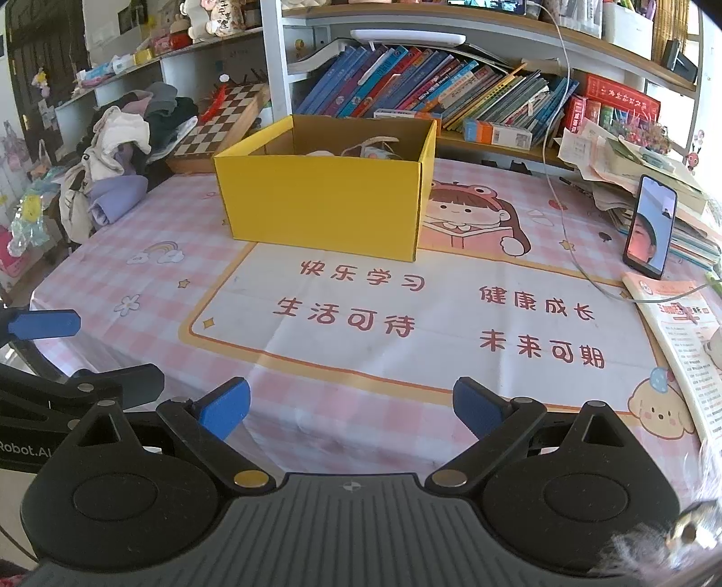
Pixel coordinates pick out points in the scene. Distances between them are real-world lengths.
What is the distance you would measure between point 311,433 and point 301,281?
16.8 centimetres

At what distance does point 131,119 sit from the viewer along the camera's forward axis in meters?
0.567

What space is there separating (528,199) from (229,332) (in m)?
0.506

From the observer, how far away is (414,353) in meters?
0.283

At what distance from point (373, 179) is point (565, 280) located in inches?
10.01

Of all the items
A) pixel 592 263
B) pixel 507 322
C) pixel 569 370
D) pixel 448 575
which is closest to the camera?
pixel 448 575

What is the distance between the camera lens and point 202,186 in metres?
0.587

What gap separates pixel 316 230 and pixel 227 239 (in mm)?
136

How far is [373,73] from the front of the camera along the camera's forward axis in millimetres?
628

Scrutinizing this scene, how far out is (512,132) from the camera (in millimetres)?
576

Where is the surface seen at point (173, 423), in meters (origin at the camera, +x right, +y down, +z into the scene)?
(-0.042, 0.029, 0.069)

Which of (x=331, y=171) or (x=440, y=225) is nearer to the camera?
(x=331, y=171)

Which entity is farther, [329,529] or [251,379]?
[251,379]

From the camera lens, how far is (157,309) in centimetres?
33.7

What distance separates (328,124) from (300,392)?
1.384 ft

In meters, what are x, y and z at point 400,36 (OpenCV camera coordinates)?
(0.095, -0.485, 0.474)

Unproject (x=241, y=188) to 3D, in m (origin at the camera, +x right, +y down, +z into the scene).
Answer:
(-0.127, -0.132, 0.367)

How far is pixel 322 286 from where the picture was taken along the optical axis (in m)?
0.351

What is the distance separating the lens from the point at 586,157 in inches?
17.50

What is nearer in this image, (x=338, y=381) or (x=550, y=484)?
(x=550, y=484)

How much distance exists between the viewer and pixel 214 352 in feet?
0.954

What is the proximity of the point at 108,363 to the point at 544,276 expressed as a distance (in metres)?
0.520

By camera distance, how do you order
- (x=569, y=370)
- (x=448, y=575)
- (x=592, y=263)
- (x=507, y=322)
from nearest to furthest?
(x=448, y=575) < (x=569, y=370) < (x=507, y=322) < (x=592, y=263)
